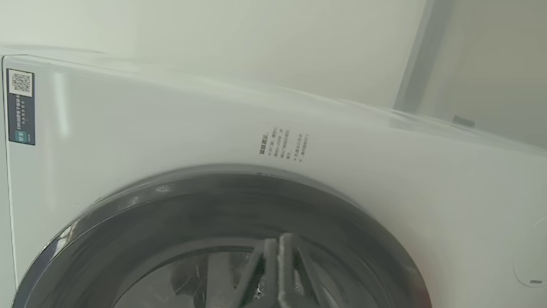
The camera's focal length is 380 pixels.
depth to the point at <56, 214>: 15.9 in
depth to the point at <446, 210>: 17.0 in
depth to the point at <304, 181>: 15.2 in
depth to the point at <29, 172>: 15.6 in
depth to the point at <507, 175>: 17.1 in
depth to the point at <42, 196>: 15.8 in
